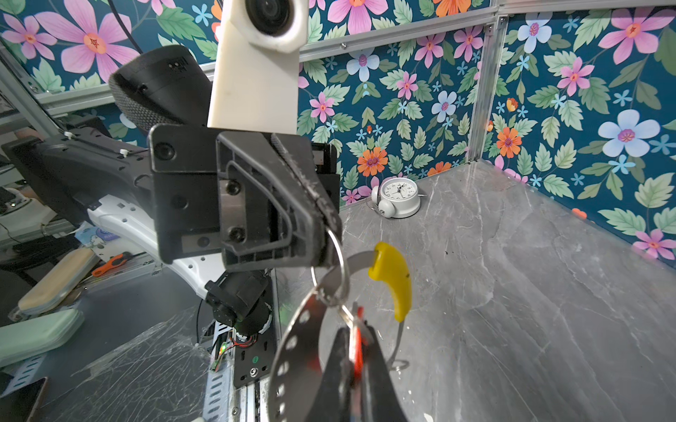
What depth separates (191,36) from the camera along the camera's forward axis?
1.544ft

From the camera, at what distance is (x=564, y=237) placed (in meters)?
0.525

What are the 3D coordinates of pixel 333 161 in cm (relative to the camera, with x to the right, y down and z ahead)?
(-1.5, -2.8, 16.8)

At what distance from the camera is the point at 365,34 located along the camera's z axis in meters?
0.556

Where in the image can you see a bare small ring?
(400,364)

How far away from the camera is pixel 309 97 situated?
600mm

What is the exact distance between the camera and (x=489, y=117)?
0.770 meters

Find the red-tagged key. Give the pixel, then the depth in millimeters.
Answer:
[357,347], 78 millimeters

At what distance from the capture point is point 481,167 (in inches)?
30.52

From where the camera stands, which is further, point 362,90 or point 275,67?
point 362,90

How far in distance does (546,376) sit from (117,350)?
0.751 metres

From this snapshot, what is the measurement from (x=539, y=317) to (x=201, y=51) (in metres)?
0.795

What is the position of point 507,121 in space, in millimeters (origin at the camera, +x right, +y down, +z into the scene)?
(457, -231, 711)

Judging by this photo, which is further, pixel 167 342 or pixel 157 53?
pixel 167 342

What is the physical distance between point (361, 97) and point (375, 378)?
2.167 feet

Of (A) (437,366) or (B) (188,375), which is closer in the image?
(A) (437,366)

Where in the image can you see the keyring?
(292, 343)

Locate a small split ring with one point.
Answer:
(342, 263)

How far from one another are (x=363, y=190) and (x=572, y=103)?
0.558 metres

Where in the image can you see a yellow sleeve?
[393, 278]

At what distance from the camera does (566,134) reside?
22.57 inches

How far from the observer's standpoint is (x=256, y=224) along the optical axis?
0.115m
